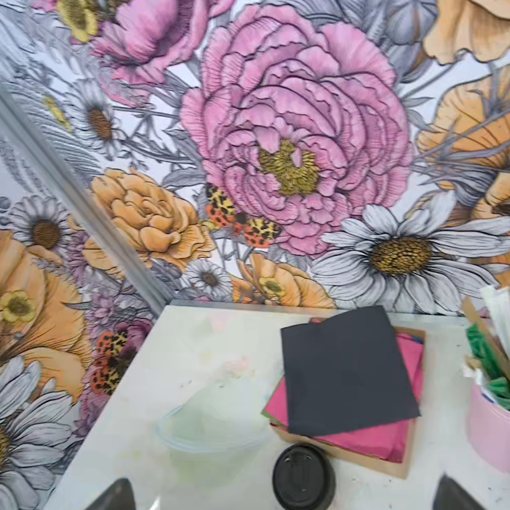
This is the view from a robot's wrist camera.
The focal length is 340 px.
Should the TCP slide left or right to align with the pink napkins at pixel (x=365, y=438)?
Right
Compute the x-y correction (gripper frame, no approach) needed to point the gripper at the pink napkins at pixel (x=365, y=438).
Right by 4.5 inches, down by 11.9 inches
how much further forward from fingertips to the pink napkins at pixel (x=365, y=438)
11.6 inches
